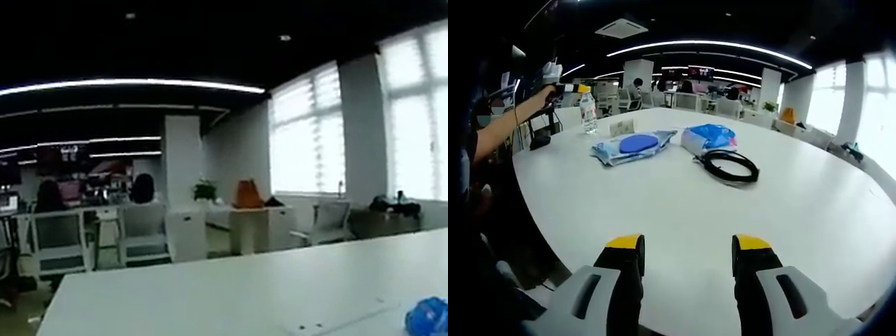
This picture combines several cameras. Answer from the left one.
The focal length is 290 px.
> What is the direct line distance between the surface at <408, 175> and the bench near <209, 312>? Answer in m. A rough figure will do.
Approximately 2.8 meters.
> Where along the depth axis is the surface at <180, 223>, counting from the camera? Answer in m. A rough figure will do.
Approximately 3.2 meters.
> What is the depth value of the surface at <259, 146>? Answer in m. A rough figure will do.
Approximately 5.7 meters.
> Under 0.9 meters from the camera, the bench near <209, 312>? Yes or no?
Yes.
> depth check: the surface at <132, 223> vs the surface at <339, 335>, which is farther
The surface at <132, 223>.
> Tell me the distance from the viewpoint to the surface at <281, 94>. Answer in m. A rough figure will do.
Approximately 5.1 meters.
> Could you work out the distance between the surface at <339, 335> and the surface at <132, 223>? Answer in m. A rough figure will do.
Approximately 2.4 meters.
